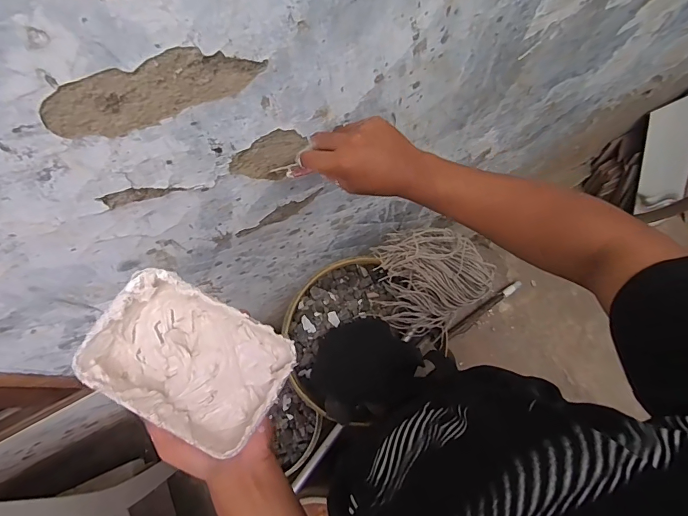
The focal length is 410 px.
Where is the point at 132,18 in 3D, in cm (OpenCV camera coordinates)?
(-14.7, -16.8, 30.2)

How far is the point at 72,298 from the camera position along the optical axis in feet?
1.943

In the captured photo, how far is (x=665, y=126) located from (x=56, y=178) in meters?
1.885

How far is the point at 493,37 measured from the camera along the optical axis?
20.61 inches

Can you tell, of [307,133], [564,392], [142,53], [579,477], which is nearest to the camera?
[579,477]

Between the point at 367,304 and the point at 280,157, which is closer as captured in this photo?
the point at 280,157

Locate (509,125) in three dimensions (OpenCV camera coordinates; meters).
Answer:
(0.340, -0.271, 0.810)

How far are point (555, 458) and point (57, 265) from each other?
0.544 metres

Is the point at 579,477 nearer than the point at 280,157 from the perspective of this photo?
Yes

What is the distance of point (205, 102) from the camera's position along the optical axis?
0.398m

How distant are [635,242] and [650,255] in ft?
0.054

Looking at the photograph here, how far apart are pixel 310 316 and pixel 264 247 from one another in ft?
0.524

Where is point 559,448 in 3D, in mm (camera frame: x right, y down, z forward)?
(144, 128, 262)

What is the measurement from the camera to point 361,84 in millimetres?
480

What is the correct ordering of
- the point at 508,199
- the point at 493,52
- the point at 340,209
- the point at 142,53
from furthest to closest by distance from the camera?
the point at 340,209 > the point at 493,52 > the point at 508,199 > the point at 142,53

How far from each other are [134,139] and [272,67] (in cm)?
14.4

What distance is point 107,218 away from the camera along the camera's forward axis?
18.72 inches

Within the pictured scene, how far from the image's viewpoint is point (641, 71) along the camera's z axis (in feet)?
3.111

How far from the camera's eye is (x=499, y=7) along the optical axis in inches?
18.85

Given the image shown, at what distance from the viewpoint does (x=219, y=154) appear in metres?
0.467

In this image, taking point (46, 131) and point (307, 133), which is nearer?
point (46, 131)

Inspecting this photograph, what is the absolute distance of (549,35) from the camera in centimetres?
58.8

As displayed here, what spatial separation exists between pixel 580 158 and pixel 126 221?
1.617 meters
